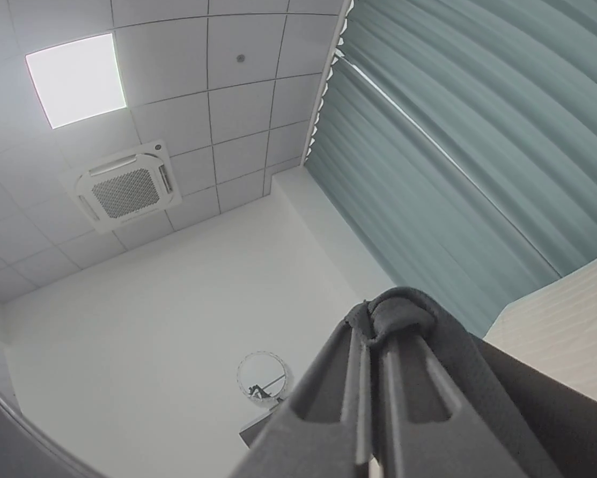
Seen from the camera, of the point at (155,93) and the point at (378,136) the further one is the point at (378,136).
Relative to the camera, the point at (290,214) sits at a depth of 3.39 meters.
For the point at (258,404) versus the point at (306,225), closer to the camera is the point at (258,404).
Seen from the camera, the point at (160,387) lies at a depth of 2.64 meters.
